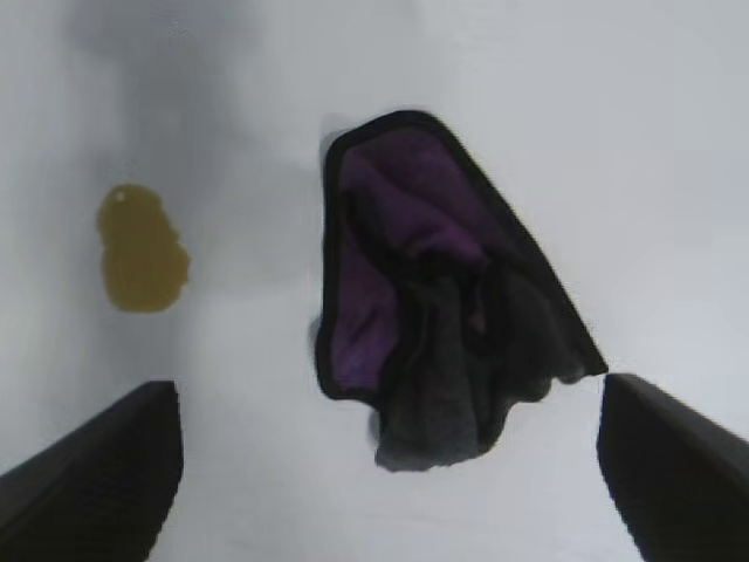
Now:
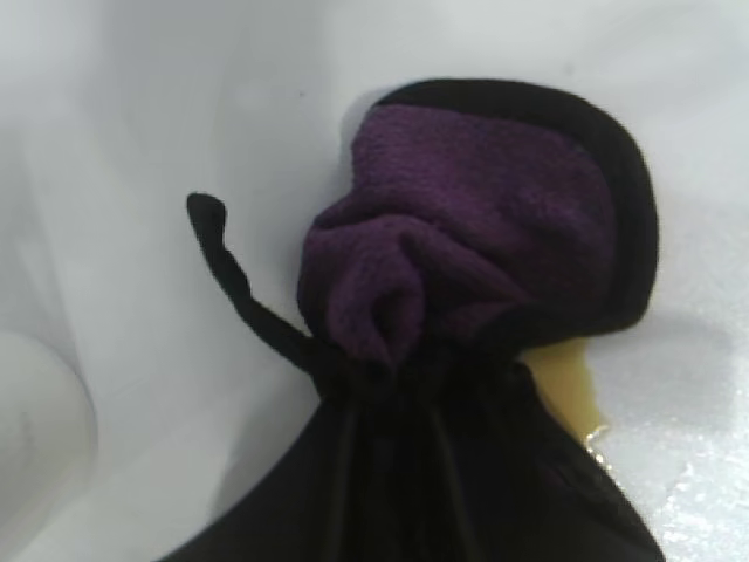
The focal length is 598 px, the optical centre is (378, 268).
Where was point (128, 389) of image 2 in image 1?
out of view
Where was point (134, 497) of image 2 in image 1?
out of view
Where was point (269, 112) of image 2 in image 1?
out of view
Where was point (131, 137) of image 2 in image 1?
out of view
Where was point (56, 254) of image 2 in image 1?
out of view
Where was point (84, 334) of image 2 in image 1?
out of view
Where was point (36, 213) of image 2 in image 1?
out of view
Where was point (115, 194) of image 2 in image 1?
out of view
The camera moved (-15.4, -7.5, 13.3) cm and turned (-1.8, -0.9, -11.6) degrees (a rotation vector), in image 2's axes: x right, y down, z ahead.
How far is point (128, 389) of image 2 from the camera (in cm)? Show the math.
Same point in image 1: out of view, so can't triangulate
Estimated depth ≈ 15.9 cm
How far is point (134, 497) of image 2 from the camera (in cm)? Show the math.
Same point in image 1: out of view, so can't triangulate
Estimated depth ≈ 16.1 cm
